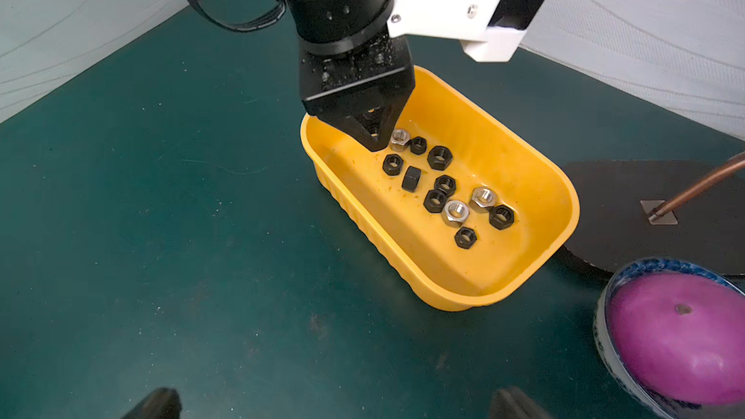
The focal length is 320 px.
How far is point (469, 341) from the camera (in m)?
0.29
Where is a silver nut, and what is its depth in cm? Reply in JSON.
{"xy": [455, 212], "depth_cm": 34.7}
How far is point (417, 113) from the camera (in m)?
0.39
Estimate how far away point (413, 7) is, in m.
0.18
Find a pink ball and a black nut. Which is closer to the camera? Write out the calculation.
Pink ball: at (696, 344), depth ≈ 21.1 cm
Black nut: at (439, 155), depth ≈ 37.7 cm
Comparison: 21.1 < 37.7
Closer to the camera: pink ball
